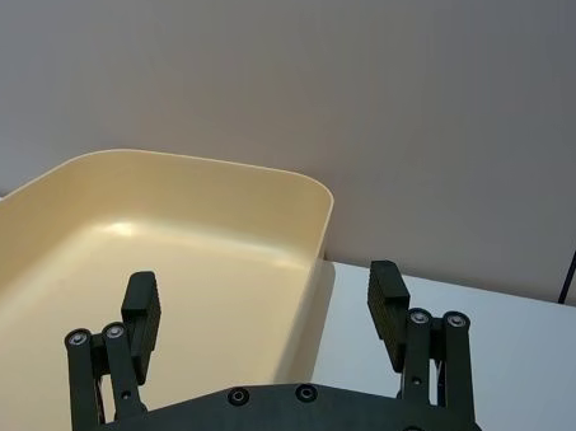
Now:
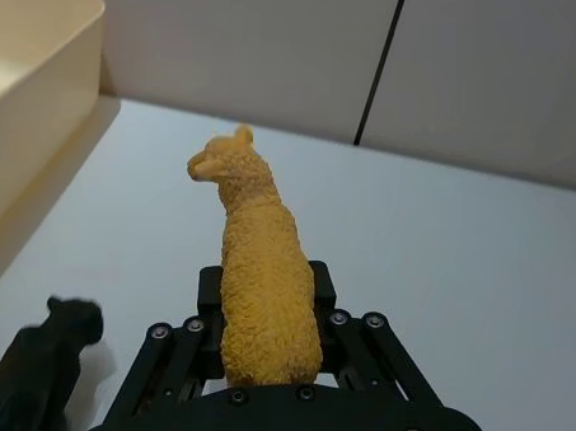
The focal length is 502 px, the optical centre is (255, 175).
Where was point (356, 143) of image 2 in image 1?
[561, 301]
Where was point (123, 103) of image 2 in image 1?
[335, 266]
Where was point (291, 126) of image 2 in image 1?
[493, 286]
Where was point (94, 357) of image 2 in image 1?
out of view
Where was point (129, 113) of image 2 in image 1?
[345, 279]
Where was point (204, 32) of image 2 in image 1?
[410, 206]
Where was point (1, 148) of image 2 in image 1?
[292, 342]
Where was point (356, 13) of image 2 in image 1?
[559, 188]
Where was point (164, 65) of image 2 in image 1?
[373, 233]
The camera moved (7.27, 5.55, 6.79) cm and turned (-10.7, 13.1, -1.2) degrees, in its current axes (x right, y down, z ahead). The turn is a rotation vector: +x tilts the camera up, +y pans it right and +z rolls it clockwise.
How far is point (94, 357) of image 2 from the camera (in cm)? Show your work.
Match in image 1: out of view, so can't triangulate
Depth by eye ≈ 21.8 cm
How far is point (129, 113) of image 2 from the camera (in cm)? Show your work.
Match in image 1: (345, 279)
Lens distortion: small
Corrected for the turn = (345, 279) rotated by (10.7, -13.1, 1.2) degrees = (227, 183)
Shift in x = 227 - 129 = 98 px
Pixels from centre = 227 - 255 = -28 px
Depth = (focal length × move right - pixels from centre × move ahead) / shift = (502 × 7.27 - (-28) × 6.79) / 98 = (3649.54 - (-190.12)) / 98 = 3839.66 / 98 = 39.2 cm
